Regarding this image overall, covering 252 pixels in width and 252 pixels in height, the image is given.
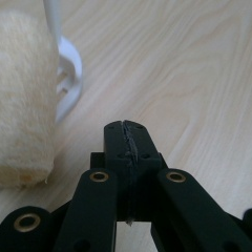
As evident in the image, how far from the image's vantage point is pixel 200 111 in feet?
0.547

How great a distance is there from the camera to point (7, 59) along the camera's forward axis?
3.75 inches

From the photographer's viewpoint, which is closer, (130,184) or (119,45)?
(130,184)

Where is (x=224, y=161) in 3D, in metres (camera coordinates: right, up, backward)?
(0.063, -0.023, -0.154)

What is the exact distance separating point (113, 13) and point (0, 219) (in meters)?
0.176

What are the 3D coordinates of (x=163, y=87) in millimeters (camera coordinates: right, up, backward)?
(27, 28, -170)

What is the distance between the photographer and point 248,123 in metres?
0.170

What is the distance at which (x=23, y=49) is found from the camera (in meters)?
0.100

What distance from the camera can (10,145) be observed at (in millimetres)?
87

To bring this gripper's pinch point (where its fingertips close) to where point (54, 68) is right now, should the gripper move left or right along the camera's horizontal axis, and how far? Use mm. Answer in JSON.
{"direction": "left", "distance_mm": 35}

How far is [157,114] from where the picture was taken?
0.159 metres

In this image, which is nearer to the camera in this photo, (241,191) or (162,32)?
(241,191)

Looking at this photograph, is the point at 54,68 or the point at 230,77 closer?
the point at 54,68

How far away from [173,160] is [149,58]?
82 millimetres

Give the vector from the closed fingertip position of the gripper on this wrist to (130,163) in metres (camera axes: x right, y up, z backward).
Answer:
(0.004, -0.005, 0.036)

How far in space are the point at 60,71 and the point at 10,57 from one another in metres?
0.060

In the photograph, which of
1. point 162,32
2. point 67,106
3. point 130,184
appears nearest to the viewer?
point 130,184

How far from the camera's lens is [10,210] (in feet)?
0.381

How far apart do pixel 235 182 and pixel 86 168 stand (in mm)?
93

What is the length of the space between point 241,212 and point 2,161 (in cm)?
13.4

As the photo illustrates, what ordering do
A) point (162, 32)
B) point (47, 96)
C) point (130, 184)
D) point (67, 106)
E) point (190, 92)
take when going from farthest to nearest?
point (162, 32) → point (190, 92) → point (67, 106) → point (47, 96) → point (130, 184)

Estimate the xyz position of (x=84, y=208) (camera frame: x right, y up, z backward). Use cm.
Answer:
(-1.1, -2.1, -5.7)

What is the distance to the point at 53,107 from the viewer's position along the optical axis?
110 mm

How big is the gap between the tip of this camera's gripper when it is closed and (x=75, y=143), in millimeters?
39

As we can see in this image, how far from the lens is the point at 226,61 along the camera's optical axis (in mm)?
193

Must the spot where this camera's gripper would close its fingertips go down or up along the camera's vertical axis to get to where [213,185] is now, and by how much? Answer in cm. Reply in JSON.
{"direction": "down", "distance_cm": 2.9}

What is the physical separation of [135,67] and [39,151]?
0.104 m
